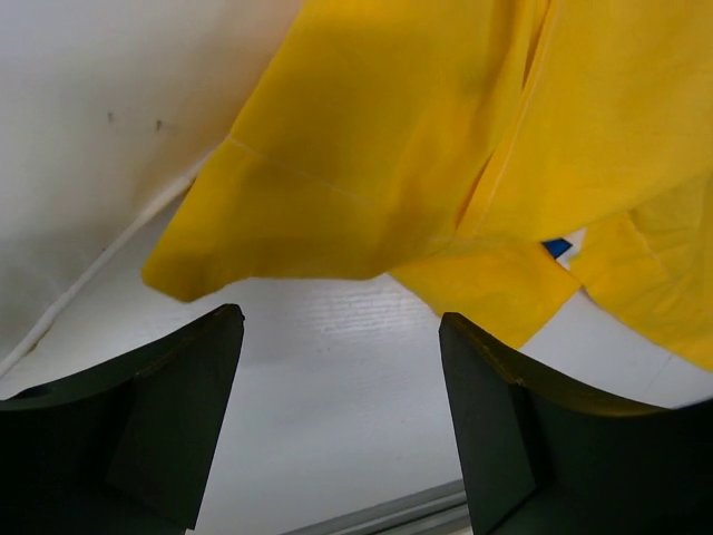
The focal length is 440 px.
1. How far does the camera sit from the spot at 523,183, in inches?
6.5 inches
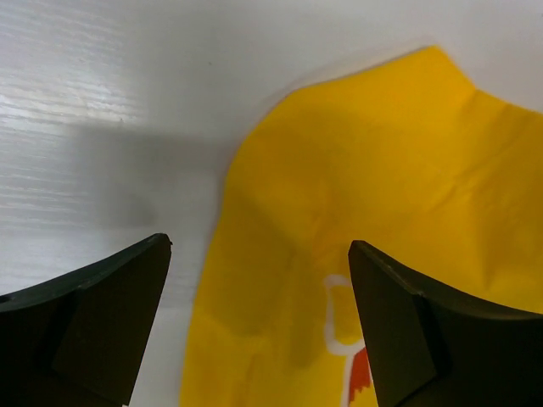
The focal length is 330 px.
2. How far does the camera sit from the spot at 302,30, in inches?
5.8 inches
